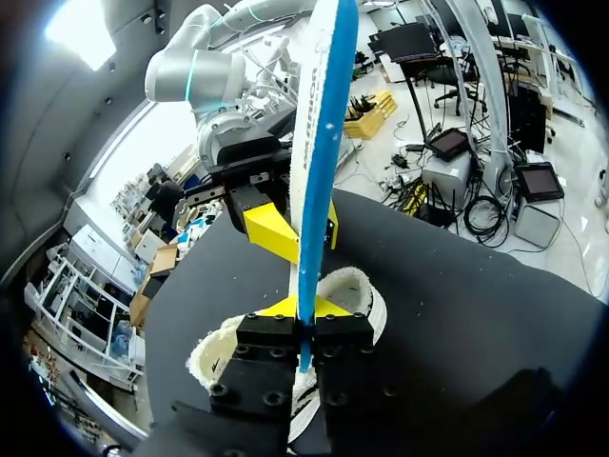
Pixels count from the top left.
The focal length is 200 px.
Operator: Say the depth of the spot at pixel [213, 106].
Robot: 23.7 centimetres
Operator: Say the depth of the spot at pixel [388, 154].
Robot: 161.0 centimetres
Operator: Say the depth of the spot at pixel [254, 316].
Robot: 8.3 centimetres
Operator: Say the depth of the spot at pixel [476, 212].
Robot: 74.5 centimetres
Operator: Say the depth of the spot at pixel [442, 164].
Robot: 79.5 centimetres
Operator: Say the depth of the spot at pixel [214, 356].
Robot: 10.9 centimetres
Operator: If you measured straight from the spot at pixel [214, 356] to the spot at pixel [444, 314] with a ruler, what would you get?
Robot: 20.0 centimetres
Operator: How far off is the spot at pixel [444, 314] from whoever took this picture?
Robot: 14.3 centimetres
